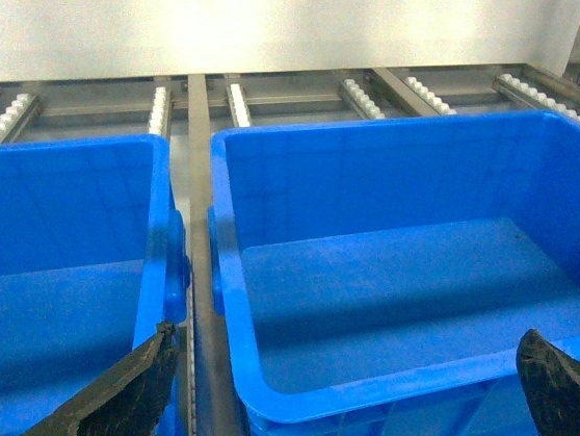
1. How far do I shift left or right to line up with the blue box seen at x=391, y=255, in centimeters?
9.1 cm to the right.
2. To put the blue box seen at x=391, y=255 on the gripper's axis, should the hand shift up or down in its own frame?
Go down.
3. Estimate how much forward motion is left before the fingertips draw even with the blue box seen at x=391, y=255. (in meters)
It's 0.389 m.
